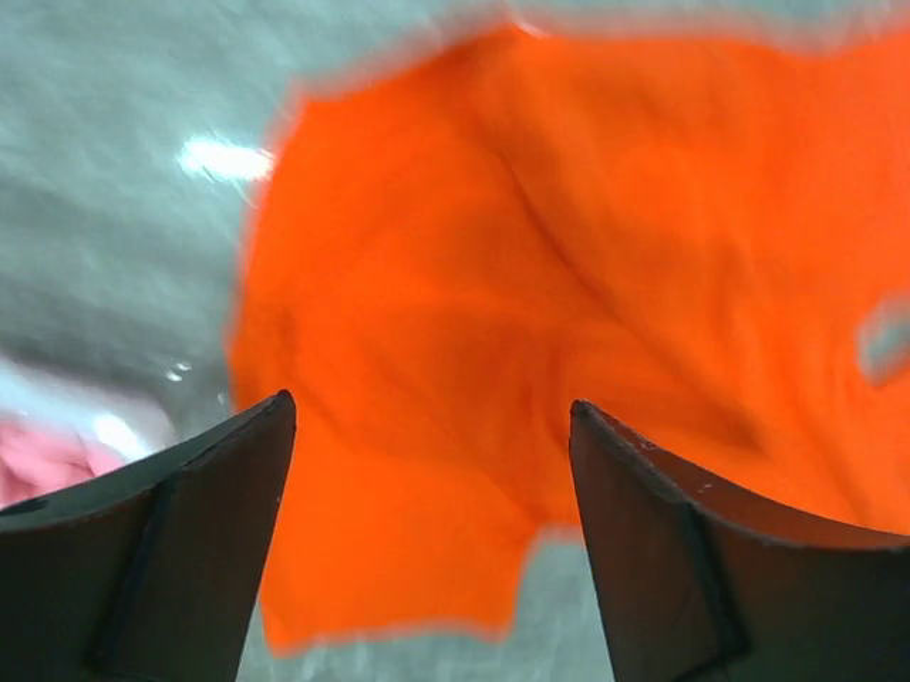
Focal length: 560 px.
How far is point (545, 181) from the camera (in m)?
0.282
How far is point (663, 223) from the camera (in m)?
0.295
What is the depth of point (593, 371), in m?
0.310
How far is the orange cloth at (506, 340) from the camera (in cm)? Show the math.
Real span ≈ 35.0 cm
Opposite edges: (233, 340), (855, 340)
Apparent span = 855 − 233 = 622 px
Depth = focal length × real span / apparent span = 560 × 35.0 / 622 = 31.5 cm
